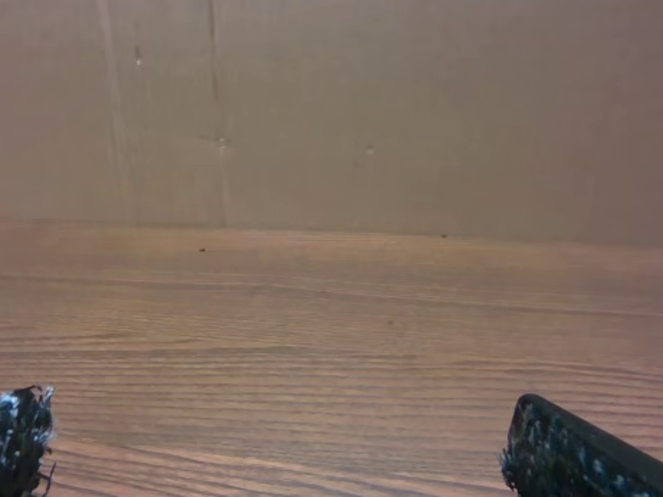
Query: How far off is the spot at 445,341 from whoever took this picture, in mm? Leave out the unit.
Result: 425
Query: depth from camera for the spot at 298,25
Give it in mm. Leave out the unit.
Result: 540
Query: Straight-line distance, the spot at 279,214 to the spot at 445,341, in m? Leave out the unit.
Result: 0.297
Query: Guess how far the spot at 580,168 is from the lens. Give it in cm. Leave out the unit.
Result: 58.9
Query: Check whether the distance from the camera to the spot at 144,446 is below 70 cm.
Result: yep
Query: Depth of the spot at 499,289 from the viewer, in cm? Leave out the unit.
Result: 50.9
